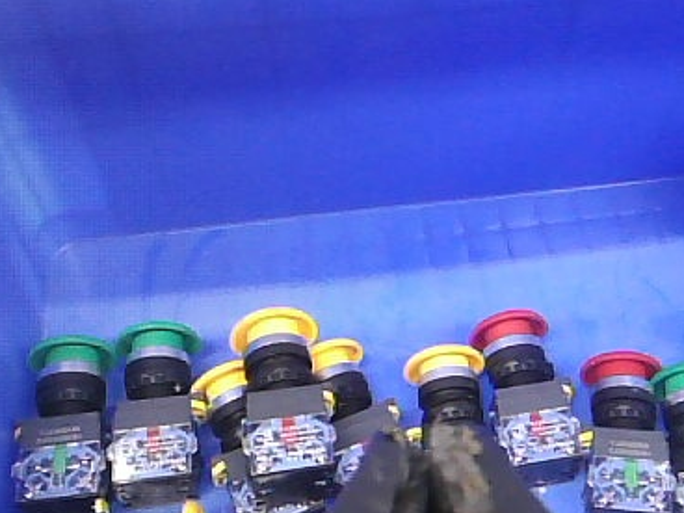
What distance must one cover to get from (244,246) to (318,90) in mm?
103

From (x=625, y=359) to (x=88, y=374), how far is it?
0.241 metres

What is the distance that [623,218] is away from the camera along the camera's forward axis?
0.498 metres

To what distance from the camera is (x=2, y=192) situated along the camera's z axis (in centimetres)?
43.9

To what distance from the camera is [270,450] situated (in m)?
0.362

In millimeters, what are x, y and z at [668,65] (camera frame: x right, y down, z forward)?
(163, -95, 447)

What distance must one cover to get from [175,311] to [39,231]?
0.258 feet

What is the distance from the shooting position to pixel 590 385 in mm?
421

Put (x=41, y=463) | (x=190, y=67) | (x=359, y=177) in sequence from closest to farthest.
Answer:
(x=41, y=463) < (x=190, y=67) < (x=359, y=177)

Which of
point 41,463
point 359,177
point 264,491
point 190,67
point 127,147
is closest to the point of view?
point 264,491

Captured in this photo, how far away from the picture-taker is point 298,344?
0.396 meters

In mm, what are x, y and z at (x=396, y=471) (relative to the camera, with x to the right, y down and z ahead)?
(6, 24, 103)

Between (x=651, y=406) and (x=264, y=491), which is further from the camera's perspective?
(x=651, y=406)

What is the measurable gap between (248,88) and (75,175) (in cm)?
10.1

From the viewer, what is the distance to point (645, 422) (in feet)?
1.283

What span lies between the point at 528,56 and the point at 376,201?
11.8cm

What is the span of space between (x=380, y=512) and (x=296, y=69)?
1.159 ft

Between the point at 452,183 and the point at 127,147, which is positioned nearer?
the point at 127,147

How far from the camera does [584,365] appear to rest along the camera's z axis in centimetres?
41.8

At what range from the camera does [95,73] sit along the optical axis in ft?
1.373

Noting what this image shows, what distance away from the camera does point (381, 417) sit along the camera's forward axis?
40.0 cm

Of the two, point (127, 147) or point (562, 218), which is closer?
point (127, 147)

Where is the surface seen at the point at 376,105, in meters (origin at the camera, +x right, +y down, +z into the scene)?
(0.017, -0.074, 0.448)
